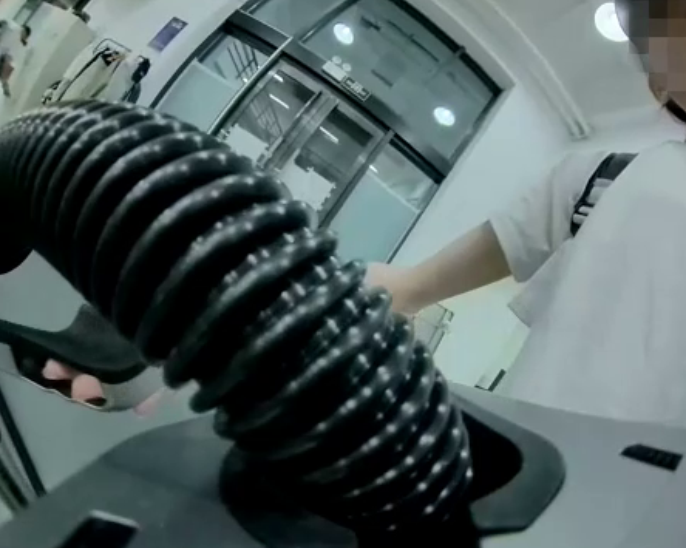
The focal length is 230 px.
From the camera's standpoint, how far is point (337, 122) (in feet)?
8.712

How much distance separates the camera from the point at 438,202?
277.0 cm

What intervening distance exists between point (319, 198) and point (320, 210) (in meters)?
0.154

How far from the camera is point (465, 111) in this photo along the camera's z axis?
9.350 feet

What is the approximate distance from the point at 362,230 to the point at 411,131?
4.887 feet

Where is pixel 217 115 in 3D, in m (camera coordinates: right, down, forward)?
(-1.609, -1.907, 2.462)

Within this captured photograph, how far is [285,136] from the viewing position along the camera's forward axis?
2.615 metres

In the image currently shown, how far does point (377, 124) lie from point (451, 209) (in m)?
1.485

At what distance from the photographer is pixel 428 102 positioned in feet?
9.003

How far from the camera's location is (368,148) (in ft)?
9.082

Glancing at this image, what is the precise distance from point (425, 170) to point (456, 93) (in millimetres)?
1458

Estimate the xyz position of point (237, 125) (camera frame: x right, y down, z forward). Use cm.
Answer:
(-133.1, -175.6, 251.5)

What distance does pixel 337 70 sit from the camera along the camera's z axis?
7.853 ft

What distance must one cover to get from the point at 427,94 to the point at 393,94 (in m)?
0.540

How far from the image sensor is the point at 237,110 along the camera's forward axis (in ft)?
8.095

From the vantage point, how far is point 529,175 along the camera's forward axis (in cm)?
282.0

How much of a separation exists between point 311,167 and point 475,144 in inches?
88.89

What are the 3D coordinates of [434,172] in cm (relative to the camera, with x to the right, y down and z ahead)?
(124.0, -144.2, 293.0)
